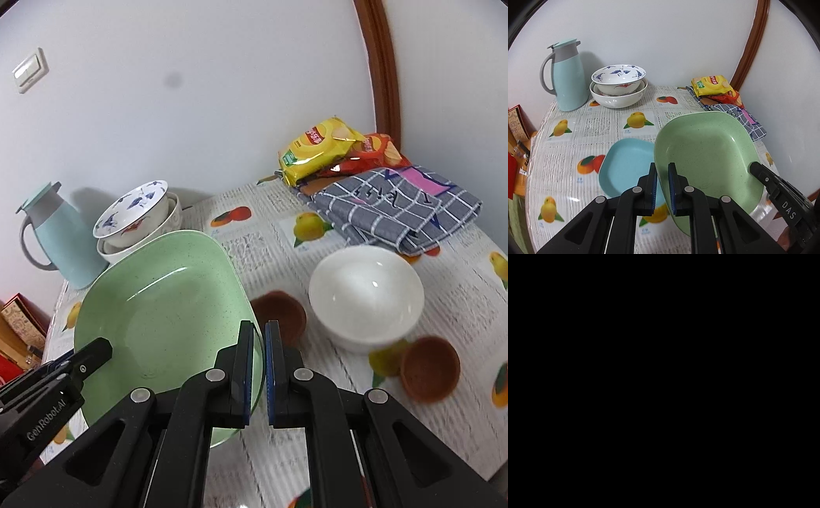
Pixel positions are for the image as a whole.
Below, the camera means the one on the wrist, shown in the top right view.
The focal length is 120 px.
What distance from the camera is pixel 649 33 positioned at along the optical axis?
332 mm

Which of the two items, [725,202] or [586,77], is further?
[586,77]

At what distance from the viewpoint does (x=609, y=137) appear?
11.32 inches

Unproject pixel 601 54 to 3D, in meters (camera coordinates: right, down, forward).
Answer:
(-0.229, -0.310, 0.334)

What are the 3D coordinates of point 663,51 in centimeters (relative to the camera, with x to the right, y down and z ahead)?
(0.6, -35.1, 40.6)

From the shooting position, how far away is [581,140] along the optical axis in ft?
0.864

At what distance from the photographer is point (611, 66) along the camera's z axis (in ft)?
1.206

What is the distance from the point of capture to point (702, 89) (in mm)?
458

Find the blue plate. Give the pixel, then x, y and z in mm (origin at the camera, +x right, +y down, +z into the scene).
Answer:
[627,166], at (-74, 64, 243)

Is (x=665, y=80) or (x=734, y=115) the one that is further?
(x=665, y=80)

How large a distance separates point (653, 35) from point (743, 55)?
54.6 centimetres

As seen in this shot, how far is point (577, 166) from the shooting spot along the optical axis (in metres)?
0.219

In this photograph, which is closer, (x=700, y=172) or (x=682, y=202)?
(x=682, y=202)

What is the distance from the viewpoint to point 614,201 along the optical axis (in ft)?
0.226

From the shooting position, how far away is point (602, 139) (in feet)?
0.918

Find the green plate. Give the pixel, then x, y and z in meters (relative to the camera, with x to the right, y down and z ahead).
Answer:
[705, 154], at (0.057, 0.024, 0.150)

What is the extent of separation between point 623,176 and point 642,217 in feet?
0.298

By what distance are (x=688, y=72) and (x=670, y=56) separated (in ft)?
0.421

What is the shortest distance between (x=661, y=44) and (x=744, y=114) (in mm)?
469
